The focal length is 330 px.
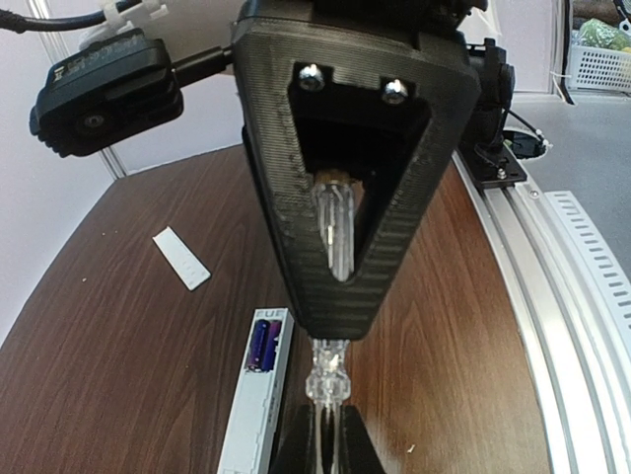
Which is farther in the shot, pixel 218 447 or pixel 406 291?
pixel 406 291

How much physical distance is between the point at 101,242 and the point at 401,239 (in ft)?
1.847

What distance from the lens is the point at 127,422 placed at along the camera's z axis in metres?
0.237

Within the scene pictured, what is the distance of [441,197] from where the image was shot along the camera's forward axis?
0.362 metres

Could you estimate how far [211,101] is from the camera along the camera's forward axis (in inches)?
23.55

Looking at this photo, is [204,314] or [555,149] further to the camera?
[555,149]

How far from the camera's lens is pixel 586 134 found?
0.396 m

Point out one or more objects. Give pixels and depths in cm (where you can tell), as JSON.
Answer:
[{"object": "brown table", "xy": [128, 375], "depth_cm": 27.5}, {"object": "clear-handled screwdriver", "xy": [328, 380]}, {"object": "white remote control", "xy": [251, 415], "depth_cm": 20.5}, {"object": "aluminium rail", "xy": [582, 326], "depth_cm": 20.9}, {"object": "thin flat white strip", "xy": [182, 259], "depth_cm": 38.4}]

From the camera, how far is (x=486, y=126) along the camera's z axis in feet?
1.206

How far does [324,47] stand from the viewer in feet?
0.229

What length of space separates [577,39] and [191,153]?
2.793ft

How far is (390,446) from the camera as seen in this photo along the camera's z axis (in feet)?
0.627

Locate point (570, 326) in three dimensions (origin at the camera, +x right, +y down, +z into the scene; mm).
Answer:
(200, 64, 213)

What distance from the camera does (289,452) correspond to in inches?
2.61

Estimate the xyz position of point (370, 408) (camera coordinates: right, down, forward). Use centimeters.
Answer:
(3.3, 11.4, 21.5)

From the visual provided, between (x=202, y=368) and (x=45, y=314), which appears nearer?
(x=202, y=368)

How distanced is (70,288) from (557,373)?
0.603 m

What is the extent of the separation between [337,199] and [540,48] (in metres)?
0.669
